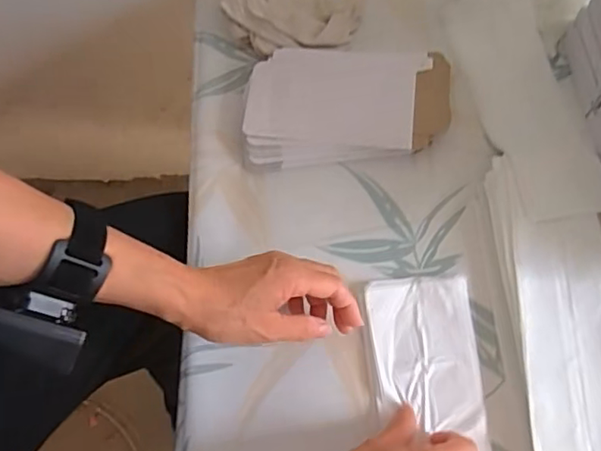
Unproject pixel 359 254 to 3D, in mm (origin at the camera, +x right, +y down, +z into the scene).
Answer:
(53, 25, 506)

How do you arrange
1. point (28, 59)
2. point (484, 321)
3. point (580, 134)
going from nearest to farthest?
1. point (484, 321)
2. point (580, 134)
3. point (28, 59)

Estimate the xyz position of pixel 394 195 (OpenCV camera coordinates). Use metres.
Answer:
(0.085, -0.027, 0.521)

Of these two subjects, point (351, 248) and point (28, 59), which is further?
point (28, 59)

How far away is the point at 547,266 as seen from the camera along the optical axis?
1.538ft

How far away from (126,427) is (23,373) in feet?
1.086

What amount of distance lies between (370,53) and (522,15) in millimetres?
154

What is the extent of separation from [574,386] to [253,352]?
25.1 centimetres

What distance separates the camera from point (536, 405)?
43.4 centimetres

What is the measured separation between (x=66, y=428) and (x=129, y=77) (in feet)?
1.730

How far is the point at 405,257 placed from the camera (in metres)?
0.503

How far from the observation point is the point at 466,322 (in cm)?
47.5

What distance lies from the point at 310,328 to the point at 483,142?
0.793 feet

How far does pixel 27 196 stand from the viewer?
337 mm

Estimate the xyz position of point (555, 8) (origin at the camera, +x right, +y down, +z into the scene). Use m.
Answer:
(0.247, -0.209, 0.556)

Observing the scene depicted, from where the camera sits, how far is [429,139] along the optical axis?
52.5 centimetres

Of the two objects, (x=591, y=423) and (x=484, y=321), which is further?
(x=484, y=321)

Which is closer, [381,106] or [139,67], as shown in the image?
[381,106]

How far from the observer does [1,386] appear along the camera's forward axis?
1.963 ft

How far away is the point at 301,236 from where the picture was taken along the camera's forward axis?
516mm

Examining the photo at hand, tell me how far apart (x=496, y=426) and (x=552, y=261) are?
140 mm

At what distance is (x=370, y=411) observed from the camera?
45.5 cm

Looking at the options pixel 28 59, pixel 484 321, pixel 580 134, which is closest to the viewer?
pixel 484 321
